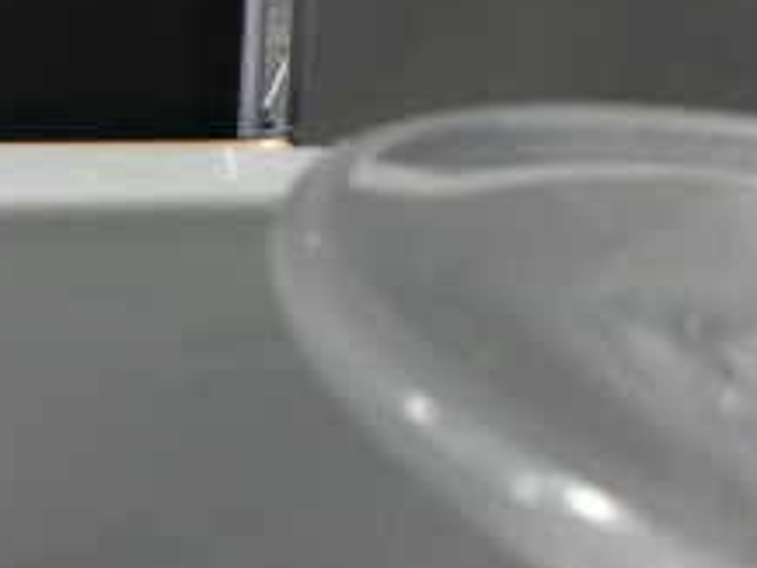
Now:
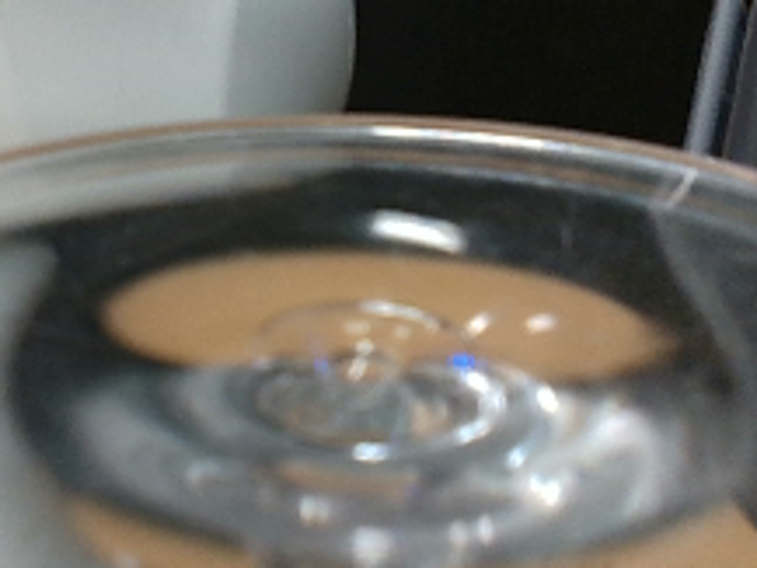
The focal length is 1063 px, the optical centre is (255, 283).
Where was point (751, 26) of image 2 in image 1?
out of view
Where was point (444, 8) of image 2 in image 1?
out of view
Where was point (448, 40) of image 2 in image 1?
out of view
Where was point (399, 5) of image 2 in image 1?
out of view
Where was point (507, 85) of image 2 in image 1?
out of view
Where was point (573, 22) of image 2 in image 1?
out of view
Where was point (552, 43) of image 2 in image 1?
out of view
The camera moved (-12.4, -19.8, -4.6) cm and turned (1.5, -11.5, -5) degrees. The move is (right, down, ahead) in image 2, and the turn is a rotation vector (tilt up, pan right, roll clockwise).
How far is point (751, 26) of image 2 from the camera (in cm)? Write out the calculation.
In image 1: out of view, so can't triangulate
Depth by eye ≈ 66.8 cm
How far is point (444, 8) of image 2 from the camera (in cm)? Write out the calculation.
In image 1: out of view, so can't triangulate
Depth by eye ≈ 65.4 cm
